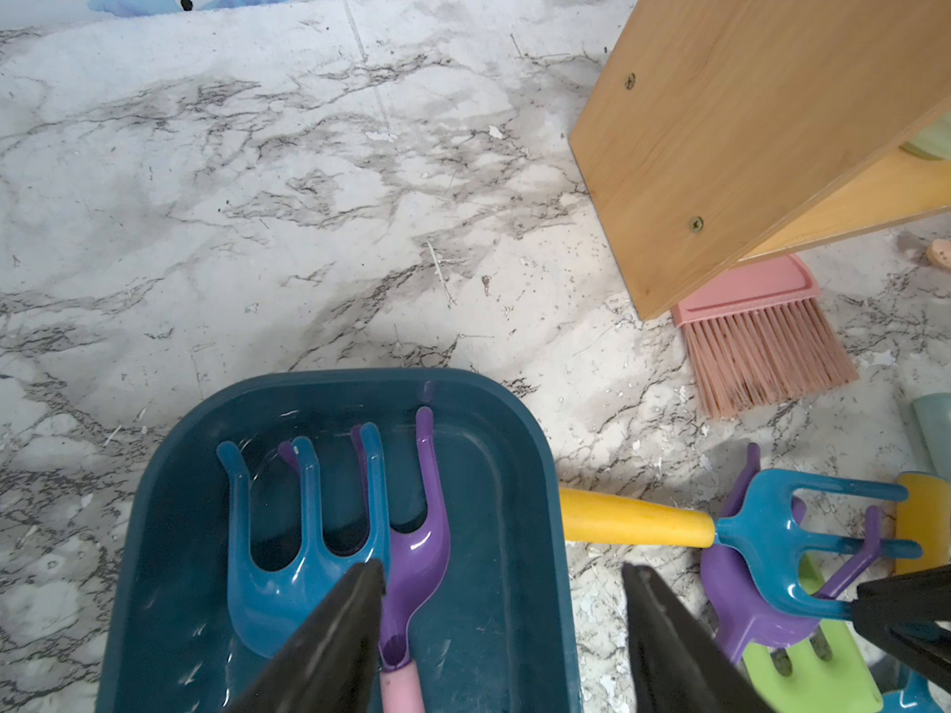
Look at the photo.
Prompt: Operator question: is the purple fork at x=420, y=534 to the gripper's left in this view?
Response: Yes.

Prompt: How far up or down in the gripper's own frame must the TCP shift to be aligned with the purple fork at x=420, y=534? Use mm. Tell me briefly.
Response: The gripper should go 86 millimeters down.

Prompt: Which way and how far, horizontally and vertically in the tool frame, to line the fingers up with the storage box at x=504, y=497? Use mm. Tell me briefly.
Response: Move the gripper 3 millimeters right and 84 millimeters down.

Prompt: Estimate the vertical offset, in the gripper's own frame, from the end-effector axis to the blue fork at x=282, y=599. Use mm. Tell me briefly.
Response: You'd move 84 millimeters down.

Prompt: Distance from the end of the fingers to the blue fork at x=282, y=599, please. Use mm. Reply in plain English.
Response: Straight-line range from the fingertips to the blue fork at x=282, y=599: 137 millimeters.

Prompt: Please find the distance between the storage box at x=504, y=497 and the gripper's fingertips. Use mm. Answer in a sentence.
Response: The distance separating the storage box at x=504, y=497 from the fingertips is 136 millimeters.

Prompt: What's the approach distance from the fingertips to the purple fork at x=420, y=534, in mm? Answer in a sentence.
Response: In the gripper's forward direction, the gap from the tips to the purple fork at x=420, y=534 measures 86 millimeters.

